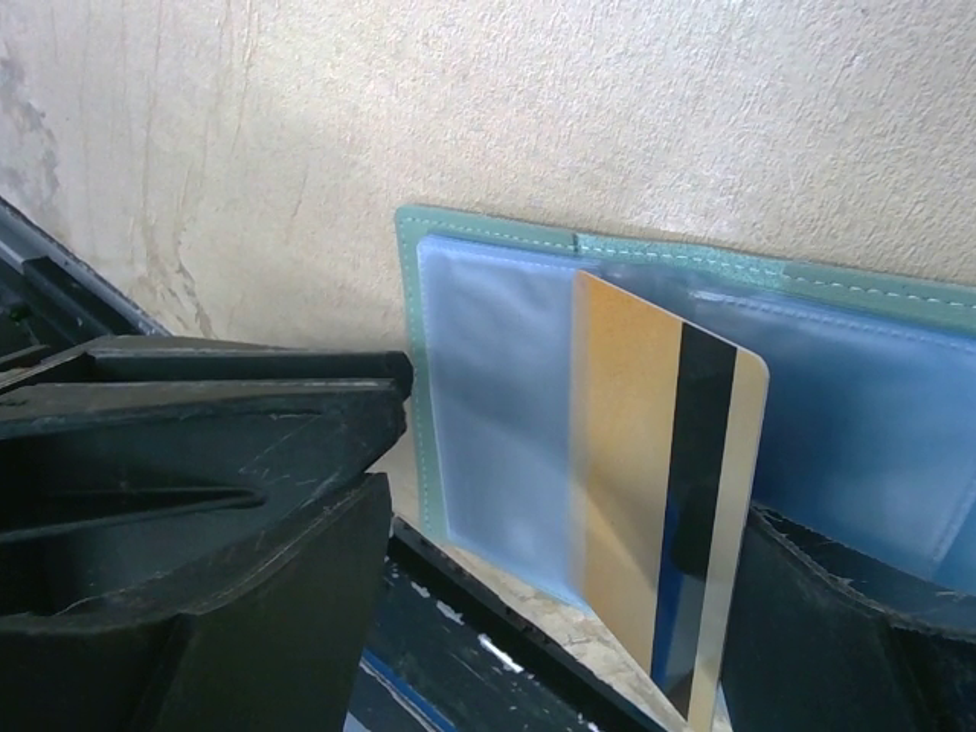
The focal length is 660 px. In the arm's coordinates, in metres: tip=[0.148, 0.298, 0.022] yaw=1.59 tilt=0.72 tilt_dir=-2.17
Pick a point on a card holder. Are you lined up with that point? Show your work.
Card holder: pixel (969, 418)
Where the gripper would land if lowered straight down: (568, 465)
Error right in the image ≈ 0.076 m
Error up in the image ≈ 0.032 m
Image right, in the arm's axes = (cos(yaw), sin(yaw)) = (cos(1.59), sin(1.59)) = (-0.019, 1.000)
Image up, in the arm's axes = (-sin(yaw), cos(yaw)) = (-1.000, -0.019)
Move = error right × image right + error up × image up = 0.076 × (-0.019, 1.000) + 0.032 × (-1.000, -0.019) = (-0.033, 0.075) m
Goal = tip + move = (0.148, 0.298) + (-0.033, 0.075) = (0.115, 0.373) m
Length of the move = √((-0.033)² + 0.075²) = 0.082 m
Lined up (within 0.02 m)? 0.082 ≥ 0.02, so no
